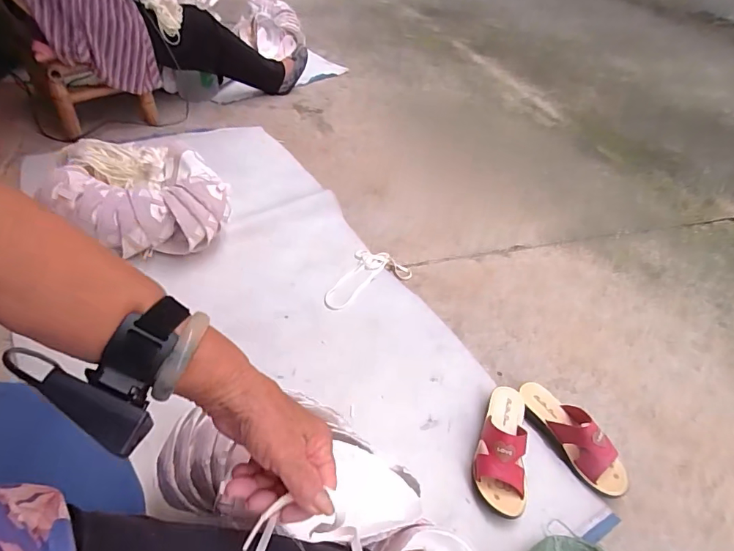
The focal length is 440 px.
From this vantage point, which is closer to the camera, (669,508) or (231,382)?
(231,382)

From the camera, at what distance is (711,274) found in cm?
123.3

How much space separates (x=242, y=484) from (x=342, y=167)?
1.34 meters

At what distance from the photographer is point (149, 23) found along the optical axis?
1.35 m

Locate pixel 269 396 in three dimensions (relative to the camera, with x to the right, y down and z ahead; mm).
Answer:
(-69, 86, 315)

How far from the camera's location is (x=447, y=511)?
2.356 ft

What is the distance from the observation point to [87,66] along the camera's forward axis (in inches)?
51.19

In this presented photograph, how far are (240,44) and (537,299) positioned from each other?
1.38 metres

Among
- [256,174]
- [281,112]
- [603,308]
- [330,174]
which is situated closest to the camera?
[603,308]

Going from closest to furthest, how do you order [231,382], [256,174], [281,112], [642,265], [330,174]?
[231,382], [642,265], [256,174], [330,174], [281,112]

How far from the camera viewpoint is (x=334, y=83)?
1993mm

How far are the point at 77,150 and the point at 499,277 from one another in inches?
43.42

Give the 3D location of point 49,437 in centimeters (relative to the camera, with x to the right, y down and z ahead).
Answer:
(-34.1, 17.3, 47.6)

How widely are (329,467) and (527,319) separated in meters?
0.83

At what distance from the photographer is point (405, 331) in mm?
982

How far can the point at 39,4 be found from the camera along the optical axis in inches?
46.14

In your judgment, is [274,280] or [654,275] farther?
[654,275]

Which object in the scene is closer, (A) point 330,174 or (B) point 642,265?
(B) point 642,265

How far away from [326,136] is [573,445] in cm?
126.6

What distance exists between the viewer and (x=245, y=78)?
1745 millimetres

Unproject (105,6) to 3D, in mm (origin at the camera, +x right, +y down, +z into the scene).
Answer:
(-735, -756, 1247)

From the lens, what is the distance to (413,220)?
4.334ft

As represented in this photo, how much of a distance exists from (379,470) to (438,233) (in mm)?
833
